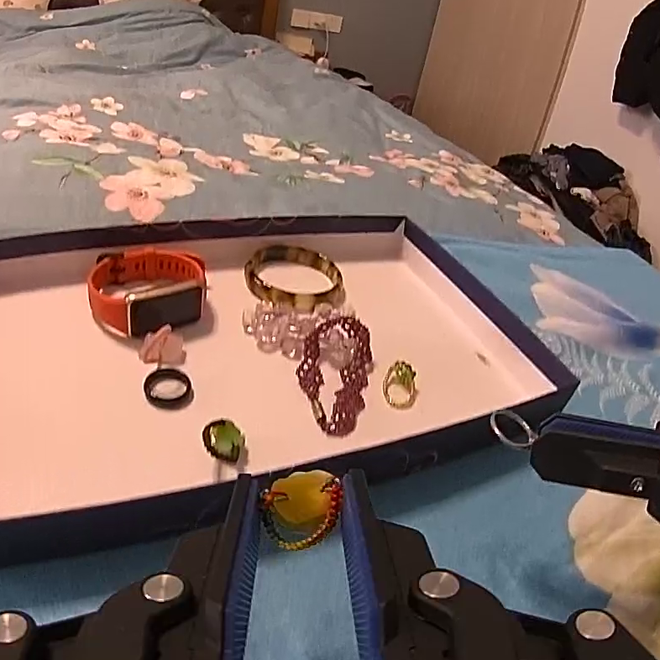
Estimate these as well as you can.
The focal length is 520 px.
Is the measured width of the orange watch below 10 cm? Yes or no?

yes

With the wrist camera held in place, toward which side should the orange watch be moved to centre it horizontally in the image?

right

